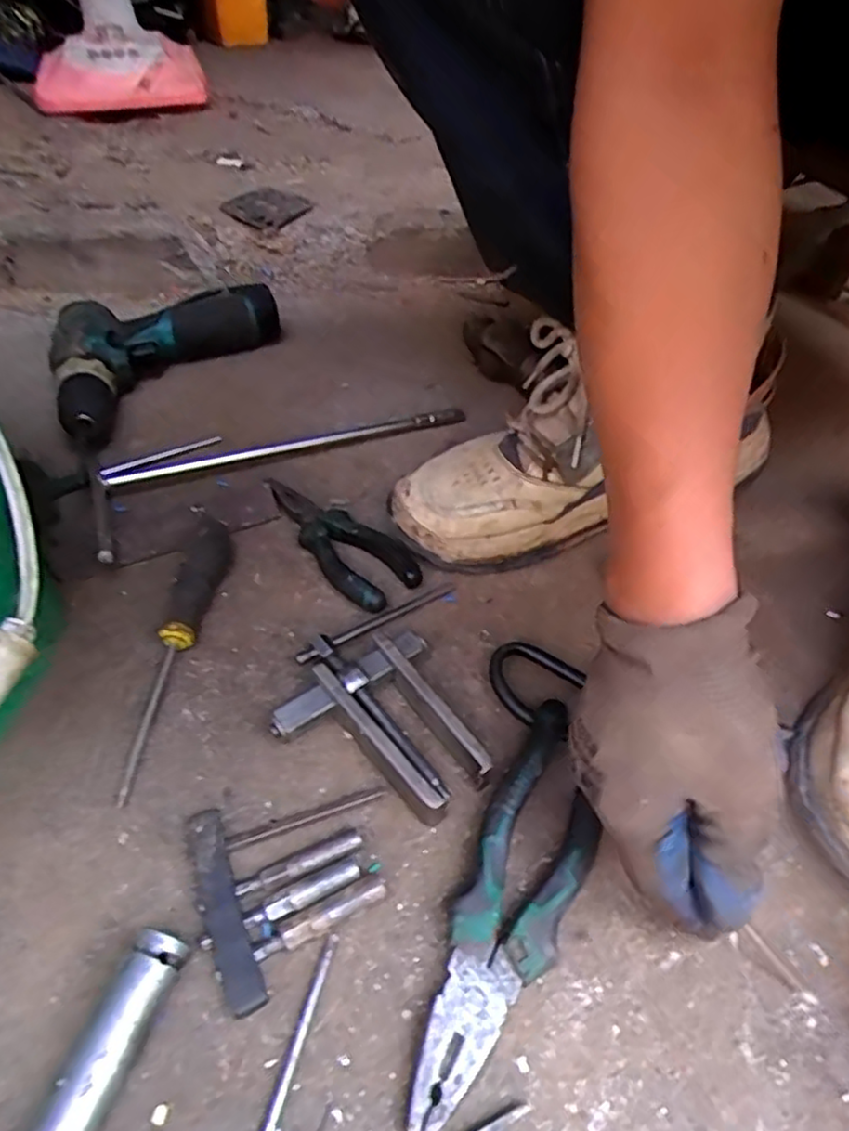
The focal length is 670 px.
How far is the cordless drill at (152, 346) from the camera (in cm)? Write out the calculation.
Opposite edges: (59, 422), (270, 290)
True span parallel to the image plane ≈ 22.3 cm
Apparent span = √((270 − 59)² + (422 − 290)²) = 249 px
Depth = focal length × true span ÷ apparent span = 670 × 22.3 ÷ 249 = 60.0 cm
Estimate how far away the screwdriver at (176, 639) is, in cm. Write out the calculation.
Opposite edges: (231, 535), (116, 796)
True span parallel to the image plane ≈ 17.3 cm
Apparent span = √((231 − 116)² + (796 − 535)²) = 285 px
Depth = focal length × true span ÷ apparent span = 670 × 17.3 ÷ 285 = 40.7 cm
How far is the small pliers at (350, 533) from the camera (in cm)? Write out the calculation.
Opposite edges: (267, 481), (416, 588)
True span parallel to the image plane ≈ 13.0 cm
Apparent span = √((416 − 267)² + (588 − 481)²) = 183 px
Depth = focal length × true span ÷ apparent span = 670 × 13.0 ÷ 183 = 47.6 cm
